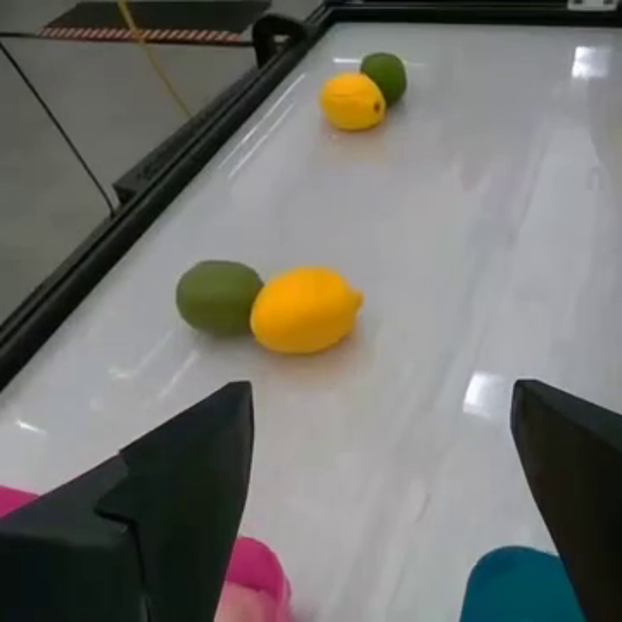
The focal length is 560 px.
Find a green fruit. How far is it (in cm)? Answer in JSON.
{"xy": [218, 287], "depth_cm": 36.2}
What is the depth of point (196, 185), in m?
0.514
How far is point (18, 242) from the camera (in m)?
1.944
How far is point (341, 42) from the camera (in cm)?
67.1
